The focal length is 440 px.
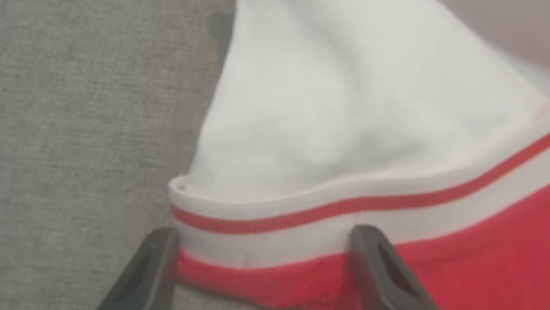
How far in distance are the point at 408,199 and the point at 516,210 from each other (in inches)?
1.32

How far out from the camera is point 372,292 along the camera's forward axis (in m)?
0.085

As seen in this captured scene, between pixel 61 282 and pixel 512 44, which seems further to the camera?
pixel 512 44

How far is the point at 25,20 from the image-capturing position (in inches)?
6.01

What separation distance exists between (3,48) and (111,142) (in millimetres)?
53

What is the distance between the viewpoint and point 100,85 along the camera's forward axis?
0.459ft

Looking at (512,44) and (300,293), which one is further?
(512,44)

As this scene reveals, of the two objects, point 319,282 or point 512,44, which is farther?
point 512,44

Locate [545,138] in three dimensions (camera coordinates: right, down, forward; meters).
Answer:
(0.074, -0.004, 0.120)

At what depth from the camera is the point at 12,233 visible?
10.9cm

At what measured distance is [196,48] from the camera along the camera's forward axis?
15.5 cm

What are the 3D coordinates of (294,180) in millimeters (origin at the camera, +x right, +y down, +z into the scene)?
(5, 6, 103)

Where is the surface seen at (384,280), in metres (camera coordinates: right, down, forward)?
(0.022, 0.025, 0.084)

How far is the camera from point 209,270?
4.10 inches

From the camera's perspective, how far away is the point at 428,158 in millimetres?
108

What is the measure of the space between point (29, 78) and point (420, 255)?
0.418 ft

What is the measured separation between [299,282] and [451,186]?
0.147ft

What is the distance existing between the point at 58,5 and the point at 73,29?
0.55 inches

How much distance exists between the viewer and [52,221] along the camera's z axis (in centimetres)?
11.3

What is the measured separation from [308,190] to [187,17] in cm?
9.3

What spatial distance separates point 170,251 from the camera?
0.094 m
